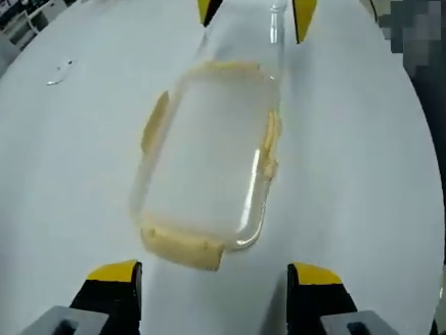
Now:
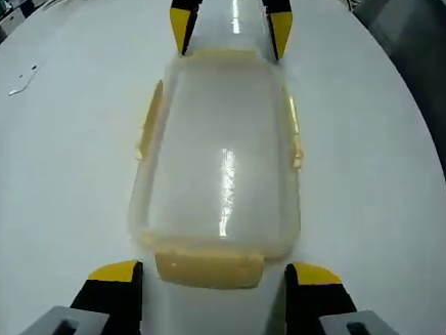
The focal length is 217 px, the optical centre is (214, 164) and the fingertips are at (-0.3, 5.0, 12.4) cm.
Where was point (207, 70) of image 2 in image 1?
[213, 80]
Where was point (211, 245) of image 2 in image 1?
[186, 230]
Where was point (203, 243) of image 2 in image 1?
[180, 228]
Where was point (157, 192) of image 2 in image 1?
[152, 184]
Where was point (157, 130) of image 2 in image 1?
[161, 133]
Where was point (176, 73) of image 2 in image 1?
[186, 81]
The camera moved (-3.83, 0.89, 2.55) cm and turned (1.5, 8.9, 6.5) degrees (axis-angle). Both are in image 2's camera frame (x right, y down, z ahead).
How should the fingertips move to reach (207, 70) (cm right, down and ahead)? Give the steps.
In image 1: (213, 80)
Lens distortion: small
Without the rotation = (213, 80) rotated by (-1.5, -8.9, -6.5) degrees = (170, 88)
Shift in x = 170 - 207 = -37 px
Pixels from centre = 170 - 214 = -44 px
Depth = (focal length × move right - pixels from centre × move ahead) / shift = (217 × (-3.83) - (-44) × 2.55) / (-37) = (-831.11 - (-112.2)) / (-37) = -718.91 / (-37) = 19.4 cm
Right of the camera ≈ -0.7 cm
Down from the camera ≈ -9.1 cm
Offset = (right, down, depth) - fingertips = (-0.7, -9.1, 19.4) - (-0.3, 5.0, 12.4) = (-0.4, -14.1, 7.0) cm
Would the fingertips close on that exact spot? no
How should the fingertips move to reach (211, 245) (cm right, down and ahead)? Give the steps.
In image 1: (186, 230)
Lens distortion: small
Without the rotation = (186, 230) rotated by (-1.5, -8.9, -6.5) degrees = (159, 243)
Shift in x = 159 - 211 = -52 px
Pixels from centre = 159 - 214 = -55 px
Depth = (focal length × move right - pixels from centre × move ahead) / shift = (217 × (-3.83) - (-55) × 2.55) / (-52) = (-831.11 - (-140.25)) / (-52) = -690.86 / (-52) = 13.3 cm
Right of the camera ≈ -0.2 cm
Down from the camera ≈ 5.2 cm
Offset = (right, down, depth) - fingertips = (-0.2, 5.2, 13.3) - (-0.3, 5.0, 12.4) = (0.1, 0.2, 0.9) cm
Would the fingertips close on that exact spot? maybe
